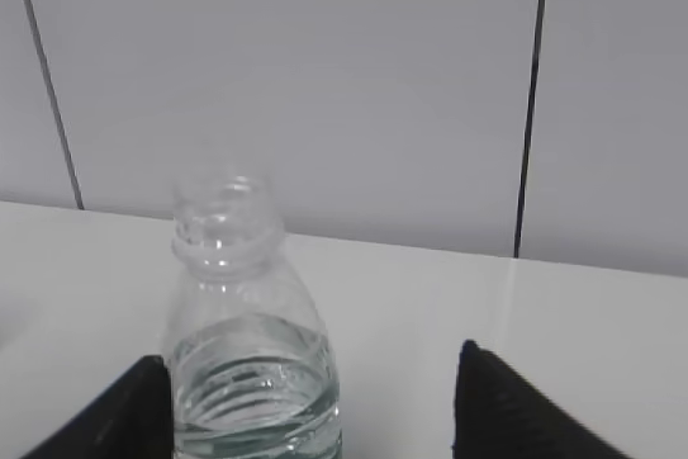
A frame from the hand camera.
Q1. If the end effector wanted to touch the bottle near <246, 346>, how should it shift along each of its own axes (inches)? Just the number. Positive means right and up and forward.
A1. (-0.8, -1.4, 2.7)

